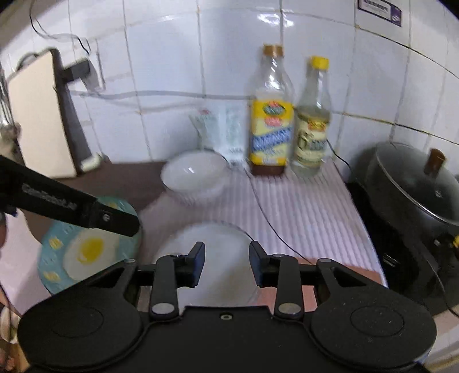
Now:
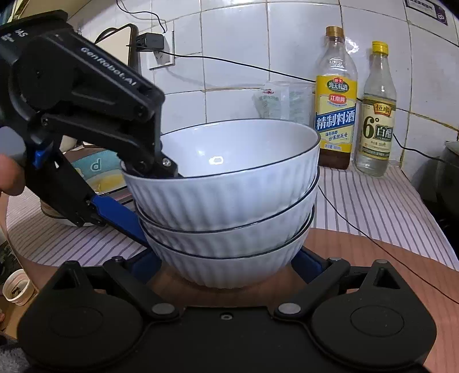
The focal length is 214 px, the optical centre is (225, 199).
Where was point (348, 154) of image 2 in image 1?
[283, 165]
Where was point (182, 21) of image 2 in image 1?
[106, 41]
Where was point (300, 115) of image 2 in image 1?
[237, 130]
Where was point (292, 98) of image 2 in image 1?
[228, 115]
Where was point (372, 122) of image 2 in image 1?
[306, 137]
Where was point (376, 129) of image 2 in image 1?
[310, 143]
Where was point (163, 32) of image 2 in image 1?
[88, 55]
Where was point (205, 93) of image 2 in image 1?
[141, 115]
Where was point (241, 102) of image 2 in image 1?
[179, 120]
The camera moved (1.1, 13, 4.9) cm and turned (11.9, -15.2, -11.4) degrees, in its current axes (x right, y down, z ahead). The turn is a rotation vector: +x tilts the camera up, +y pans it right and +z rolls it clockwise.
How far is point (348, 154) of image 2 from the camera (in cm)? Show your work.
Match in image 1: (283, 165)
Lens distortion: too large to triangulate
Depth ≈ 32.9 cm
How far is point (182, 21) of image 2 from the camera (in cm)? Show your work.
Match in image 1: (106, 41)
Lens distortion: too large to triangulate
Depth ≈ 37.3 cm
